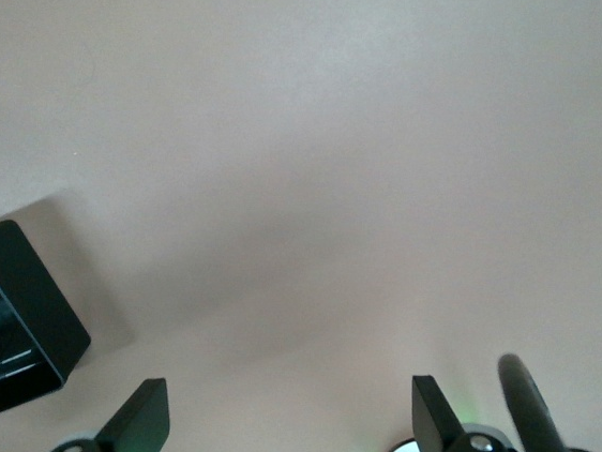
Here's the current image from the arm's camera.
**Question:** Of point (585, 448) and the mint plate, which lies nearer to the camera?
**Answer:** Not in view.

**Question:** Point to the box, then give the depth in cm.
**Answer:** (15, 305), 51.7 centimeters

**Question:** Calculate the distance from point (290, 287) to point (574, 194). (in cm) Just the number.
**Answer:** 44.1

